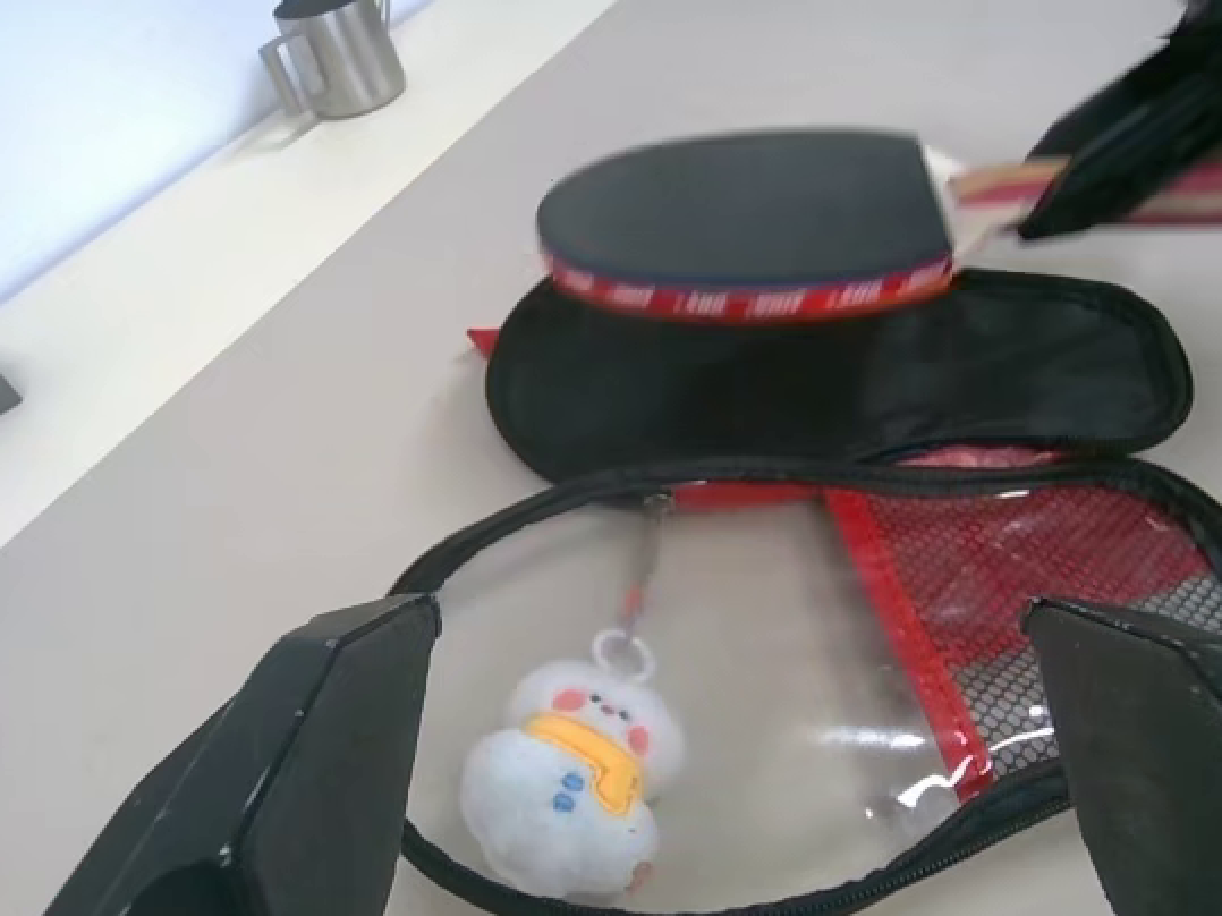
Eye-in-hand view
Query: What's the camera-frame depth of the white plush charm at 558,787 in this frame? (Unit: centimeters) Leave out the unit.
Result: 20.5
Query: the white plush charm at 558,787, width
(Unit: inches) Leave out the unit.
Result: 2.4
